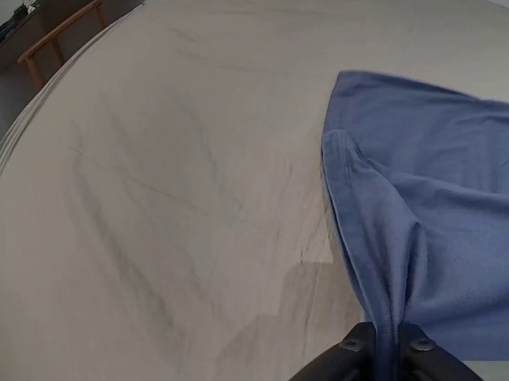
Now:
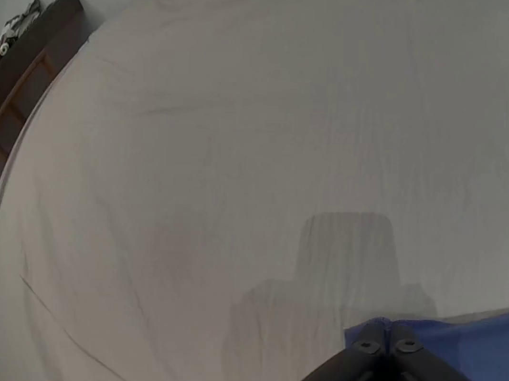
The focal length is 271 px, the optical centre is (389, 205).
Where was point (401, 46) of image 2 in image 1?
[394, 67]
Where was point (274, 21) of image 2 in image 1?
[318, 35]
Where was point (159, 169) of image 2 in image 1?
[236, 97]
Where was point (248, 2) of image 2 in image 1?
[299, 17]
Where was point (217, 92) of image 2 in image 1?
[279, 68]
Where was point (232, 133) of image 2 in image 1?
[288, 90]
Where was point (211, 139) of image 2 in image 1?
[274, 90]
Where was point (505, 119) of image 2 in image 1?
[444, 113]
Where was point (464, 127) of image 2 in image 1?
[417, 111]
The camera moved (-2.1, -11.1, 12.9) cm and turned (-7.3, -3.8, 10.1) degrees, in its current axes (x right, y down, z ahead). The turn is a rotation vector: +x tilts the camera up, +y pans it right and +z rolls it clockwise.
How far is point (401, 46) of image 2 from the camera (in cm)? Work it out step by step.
Same point in image 1: (394, 67)
Lens distortion: too large to triangulate
Estimated depth ≈ 22.6 cm
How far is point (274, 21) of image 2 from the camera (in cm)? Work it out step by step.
Same point in image 1: (318, 35)
Lens distortion: too large to triangulate
Estimated depth ≈ 25.4 cm
